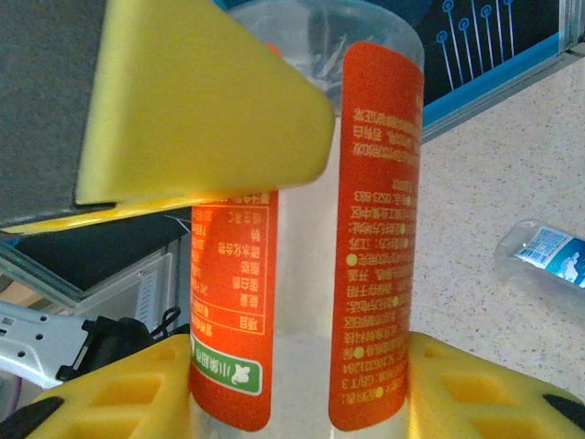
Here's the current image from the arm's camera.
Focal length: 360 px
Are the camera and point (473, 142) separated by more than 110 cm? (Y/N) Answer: N
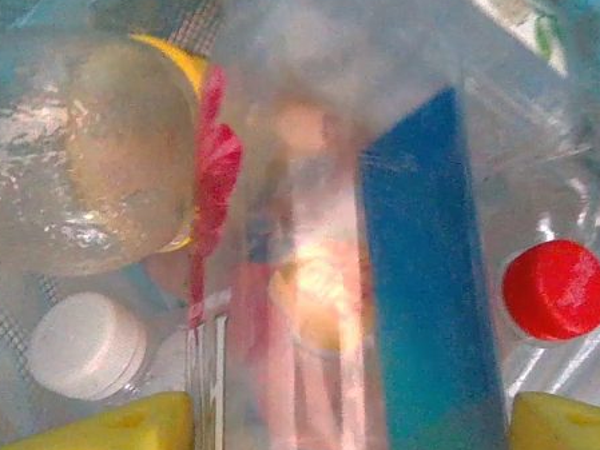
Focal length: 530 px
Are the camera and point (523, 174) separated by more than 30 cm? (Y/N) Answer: N
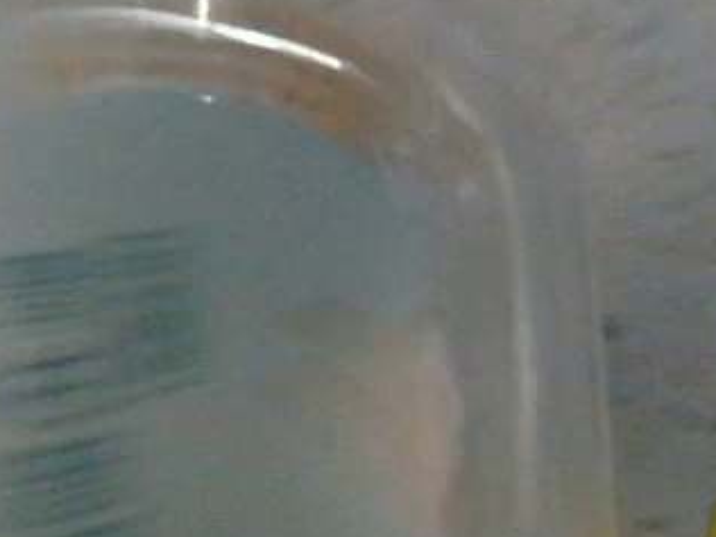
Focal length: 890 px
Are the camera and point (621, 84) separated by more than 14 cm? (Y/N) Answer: N
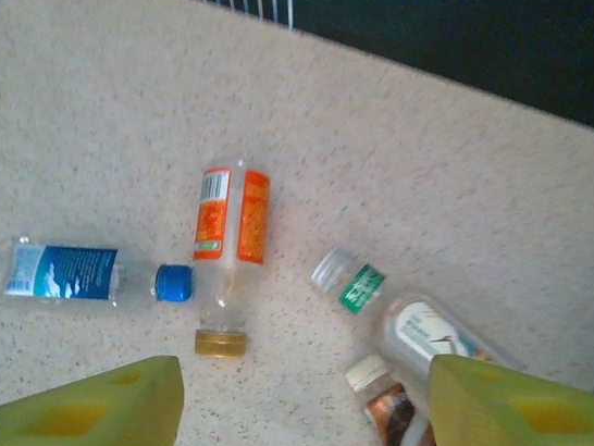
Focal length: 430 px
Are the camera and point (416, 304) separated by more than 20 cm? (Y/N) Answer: Y
